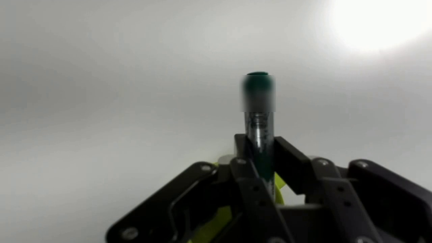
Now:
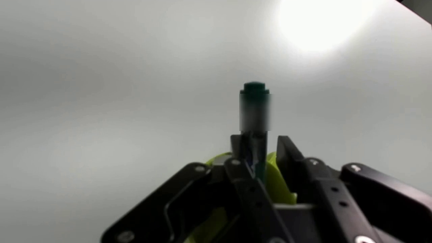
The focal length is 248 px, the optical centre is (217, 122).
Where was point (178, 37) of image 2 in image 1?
[215, 28]
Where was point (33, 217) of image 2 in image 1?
[67, 176]
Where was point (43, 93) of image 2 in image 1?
[86, 69]
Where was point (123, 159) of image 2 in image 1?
[145, 140]
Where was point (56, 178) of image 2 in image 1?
[88, 146]
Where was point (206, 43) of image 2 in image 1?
[242, 36]
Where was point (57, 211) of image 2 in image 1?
[86, 174]
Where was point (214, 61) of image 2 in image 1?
[246, 57]
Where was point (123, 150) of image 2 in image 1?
[146, 131]
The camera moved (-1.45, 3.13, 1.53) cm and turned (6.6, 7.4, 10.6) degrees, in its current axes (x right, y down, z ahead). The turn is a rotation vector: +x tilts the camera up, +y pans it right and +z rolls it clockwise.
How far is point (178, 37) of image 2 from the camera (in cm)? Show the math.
Same point in image 1: (215, 28)
Lens distortion: small
Corrected for the turn = (215, 28) rotated by (-6.6, -7.4, -10.6) degrees = (169, 63)
Disparity in y = 63 - 37 = 26 px
Pixels from centre = 63 - 122 = -59 px
Depth = (focal length * move down - pixels from centre * move ahead) / disparity = (248 * 3.13 - (-59) * 1.53) / 26 = (776.24 - (-90.27)) / 26 = 866.51 / 26 = 33.3 cm
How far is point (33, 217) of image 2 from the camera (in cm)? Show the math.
Same point in image 1: (67, 176)
Lens distortion: small
Corrected for the turn = (67, 176) rotated by (-6.6, -7.4, -10.6) degrees = (29, 247)
Disparity in y = 247 - 217 = 30 px
Pixels from centre = 247 - 122 = 125 px
Depth = (focal length * move down - pixels from centre * move ahead) / disparity = (248 * 3.13 - 125 * 1.53) / 30 = (776.24 - 191.25) / 30 = 584.99 / 30 = 19.5 cm
